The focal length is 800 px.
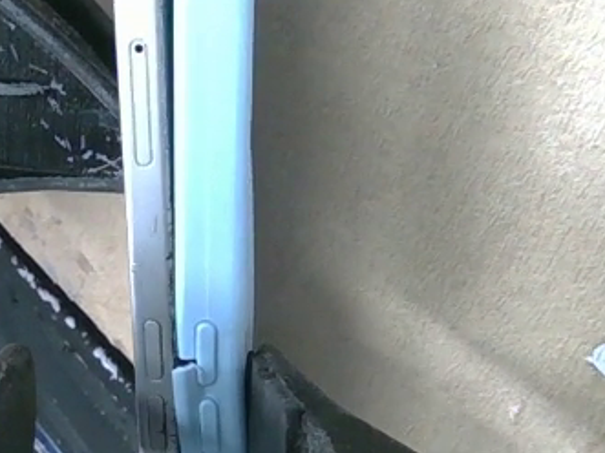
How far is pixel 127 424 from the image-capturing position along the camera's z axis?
253mm

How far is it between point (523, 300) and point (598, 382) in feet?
0.061

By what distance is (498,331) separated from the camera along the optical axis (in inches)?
6.29

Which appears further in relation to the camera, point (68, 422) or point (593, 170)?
point (68, 422)

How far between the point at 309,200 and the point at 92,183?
49 mm

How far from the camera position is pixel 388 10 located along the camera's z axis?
0.161 meters

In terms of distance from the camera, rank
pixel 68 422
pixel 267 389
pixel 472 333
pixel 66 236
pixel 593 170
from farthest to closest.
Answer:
pixel 68 422
pixel 66 236
pixel 472 333
pixel 593 170
pixel 267 389

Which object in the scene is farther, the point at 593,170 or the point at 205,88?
the point at 593,170

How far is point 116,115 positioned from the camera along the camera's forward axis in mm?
164

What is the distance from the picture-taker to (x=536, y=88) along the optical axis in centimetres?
14.5

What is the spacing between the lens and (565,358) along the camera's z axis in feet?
0.499

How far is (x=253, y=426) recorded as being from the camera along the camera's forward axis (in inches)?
5.09

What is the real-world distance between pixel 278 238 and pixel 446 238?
0.148ft

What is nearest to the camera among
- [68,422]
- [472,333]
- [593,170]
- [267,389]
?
[267,389]

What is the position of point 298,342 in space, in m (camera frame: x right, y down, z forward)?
(-0.002, 0.028, 0.196)

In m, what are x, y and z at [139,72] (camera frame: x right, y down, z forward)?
(-0.026, -0.024, 0.124)

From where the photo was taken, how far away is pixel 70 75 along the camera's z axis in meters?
0.160

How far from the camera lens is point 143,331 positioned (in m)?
0.131

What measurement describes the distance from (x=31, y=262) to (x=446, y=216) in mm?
175

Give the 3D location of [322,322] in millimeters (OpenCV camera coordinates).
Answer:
(4, 23, 189)

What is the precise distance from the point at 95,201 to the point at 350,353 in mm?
101

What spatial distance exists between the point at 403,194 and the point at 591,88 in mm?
41

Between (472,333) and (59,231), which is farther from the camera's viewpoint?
(59,231)
